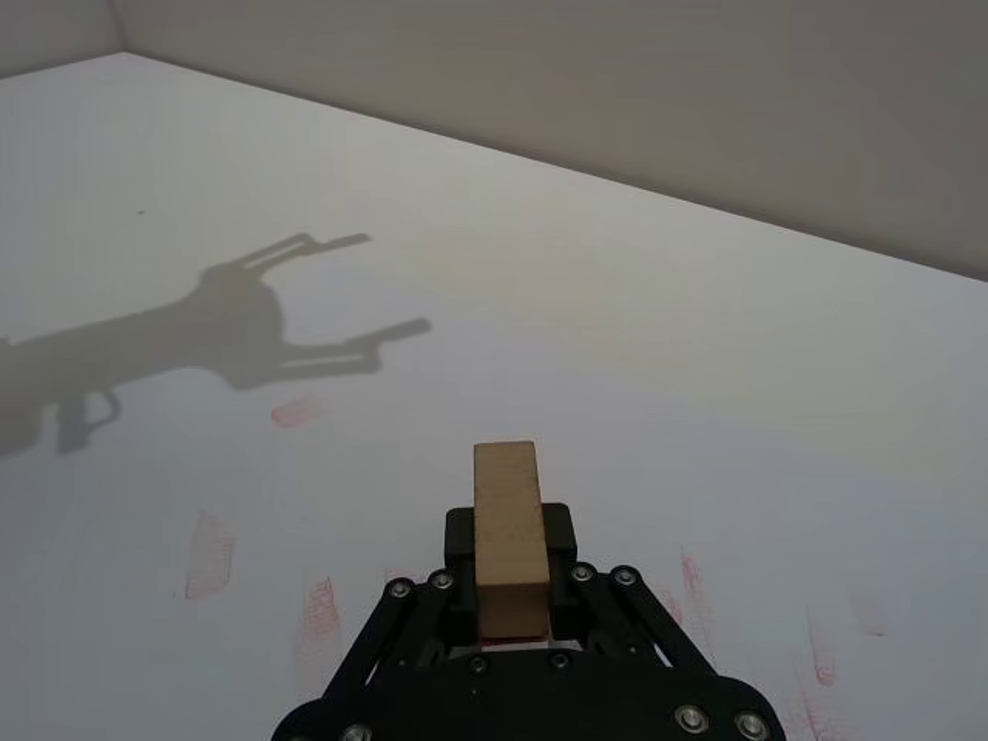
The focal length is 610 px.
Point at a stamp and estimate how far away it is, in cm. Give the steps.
Position in the image: (508, 533)
Edges: (475, 544), (547, 540)
Span in pixels = √((547 − 475)² + (544 − 540)²) = 72 px
Actual span ≈ 1.8 cm
Distance = focal length × actual span / span in pixels = 610 × 1.8 / 72 = 15.2 cm
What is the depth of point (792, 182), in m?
0.33
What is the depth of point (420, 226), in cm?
33.6
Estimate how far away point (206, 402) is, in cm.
24.1
